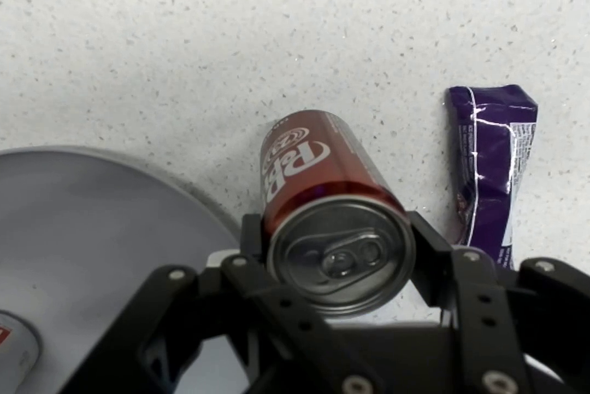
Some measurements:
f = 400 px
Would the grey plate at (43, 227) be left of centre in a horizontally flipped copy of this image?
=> no
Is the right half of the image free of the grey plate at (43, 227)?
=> yes
